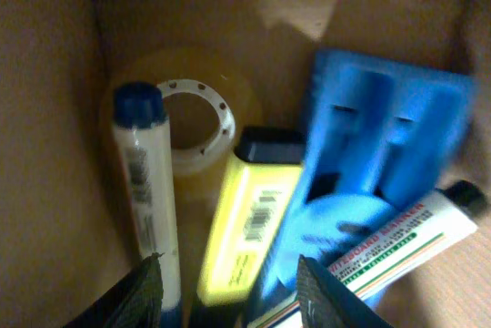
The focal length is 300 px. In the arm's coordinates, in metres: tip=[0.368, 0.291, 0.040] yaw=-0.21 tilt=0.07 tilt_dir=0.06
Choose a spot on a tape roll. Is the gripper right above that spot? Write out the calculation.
Tape roll: at (188, 118)
Going straight down, the gripper lands at: (227, 242)
Gap right in the picture: about -0.014 m
Gap up in the picture: about 0.039 m
Picture right, in the arm's axes = (cos(yaw), sin(yaw)) = (cos(-0.21), sin(-0.21)) = (0.978, -0.208)
Picture up, in the arm's axes = (-sin(yaw), cos(yaw)) = (0.208, 0.978)
Move = gap right * picture right + gap up * picture up = -0.014 * (0.978, -0.208) + 0.039 * (0.208, 0.978) = (-0.006, 0.041) m
Goal = tip + move = (0.368, 0.291) + (-0.006, 0.041) = (0.362, 0.332) m
Length of the move = sqrt((-0.006)^2 + 0.041^2) = 0.041 m
Lined up (within 0.02 m)? 0.041 >= 0.02, so no
